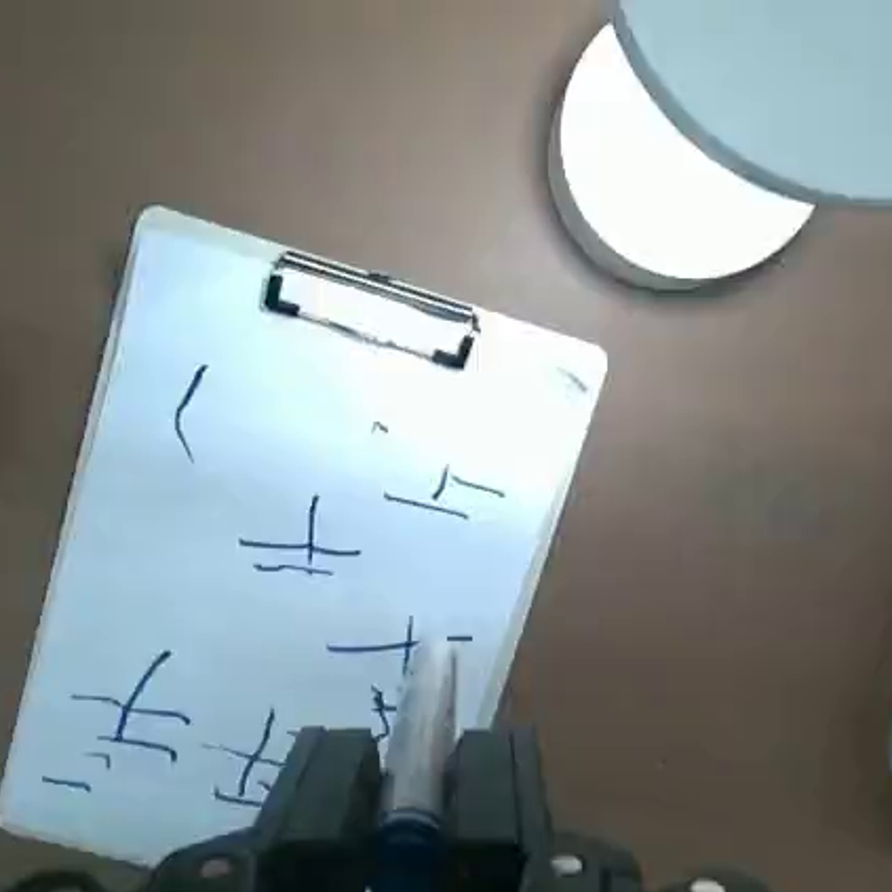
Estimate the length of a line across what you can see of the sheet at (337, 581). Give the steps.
Actual size ≈ 22.3 cm
Edges: (63, 515), (522, 626)
Size in the image = √((522 - 63)² + (626 - 515)²) = 472 px
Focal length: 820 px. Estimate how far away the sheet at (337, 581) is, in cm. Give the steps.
Depth = focal length × actual size / size in the image = 820 × 22.3 / 472 = 38.7 cm
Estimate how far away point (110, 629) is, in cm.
38.8
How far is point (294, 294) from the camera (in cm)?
36.7
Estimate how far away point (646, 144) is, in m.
0.34
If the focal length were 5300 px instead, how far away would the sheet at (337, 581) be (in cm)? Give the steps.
Depth = focal length × actual size / size in the image = 5300 × 22.3 / 472 = 250.4 cm
